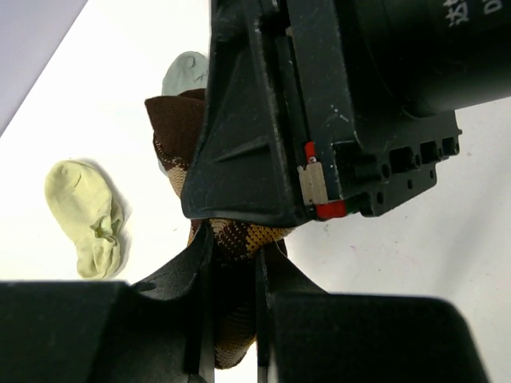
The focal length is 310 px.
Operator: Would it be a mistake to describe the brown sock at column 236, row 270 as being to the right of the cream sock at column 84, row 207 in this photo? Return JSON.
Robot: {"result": "no"}
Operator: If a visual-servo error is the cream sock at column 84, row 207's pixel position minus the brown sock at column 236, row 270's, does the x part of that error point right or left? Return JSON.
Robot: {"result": "left"}
